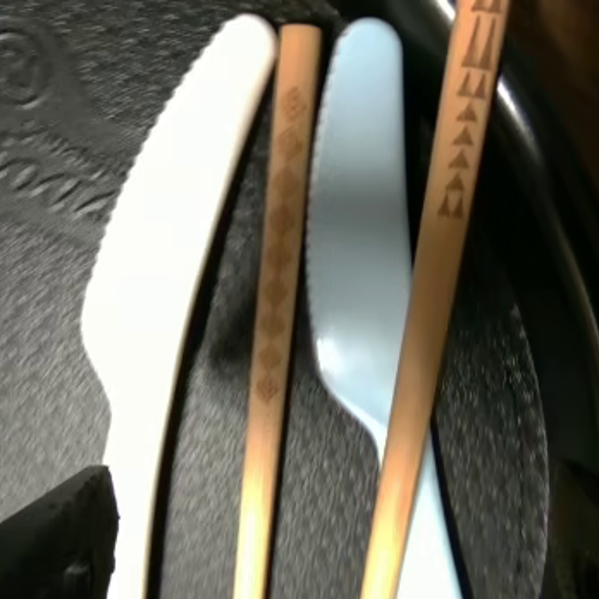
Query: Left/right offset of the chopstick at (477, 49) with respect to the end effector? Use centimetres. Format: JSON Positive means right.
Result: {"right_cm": 2.2}
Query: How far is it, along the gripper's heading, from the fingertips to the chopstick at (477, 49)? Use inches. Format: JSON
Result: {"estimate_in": 0.8}
